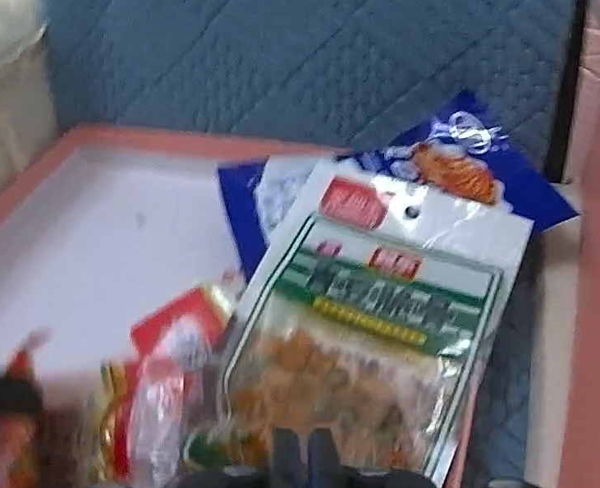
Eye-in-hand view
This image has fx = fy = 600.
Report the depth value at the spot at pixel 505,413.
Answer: About 265 millimetres
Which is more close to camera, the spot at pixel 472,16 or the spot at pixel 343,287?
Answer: The spot at pixel 343,287
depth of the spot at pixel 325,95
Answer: About 388 millimetres
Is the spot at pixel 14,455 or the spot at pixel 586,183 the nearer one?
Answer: The spot at pixel 14,455
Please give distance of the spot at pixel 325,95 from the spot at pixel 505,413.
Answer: About 228 millimetres
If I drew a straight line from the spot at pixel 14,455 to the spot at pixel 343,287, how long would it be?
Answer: About 160 millimetres
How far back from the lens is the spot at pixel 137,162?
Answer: About 441 millimetres
